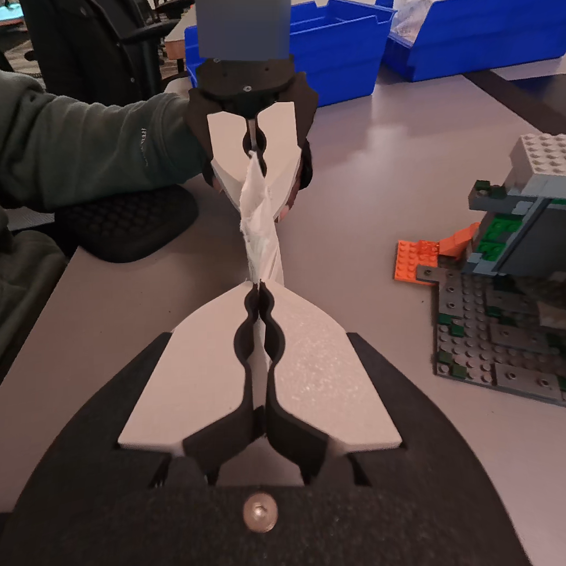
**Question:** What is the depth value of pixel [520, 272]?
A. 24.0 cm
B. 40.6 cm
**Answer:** A.

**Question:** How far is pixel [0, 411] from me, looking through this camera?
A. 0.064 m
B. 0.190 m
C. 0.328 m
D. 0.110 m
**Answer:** B.

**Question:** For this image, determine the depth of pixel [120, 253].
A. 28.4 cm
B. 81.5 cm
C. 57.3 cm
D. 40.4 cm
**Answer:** A.

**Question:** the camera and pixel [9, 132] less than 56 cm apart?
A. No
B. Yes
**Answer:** B.

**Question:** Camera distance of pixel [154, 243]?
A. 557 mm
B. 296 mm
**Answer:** B.

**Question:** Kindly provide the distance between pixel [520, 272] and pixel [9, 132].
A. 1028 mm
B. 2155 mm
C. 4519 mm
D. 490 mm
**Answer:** D.

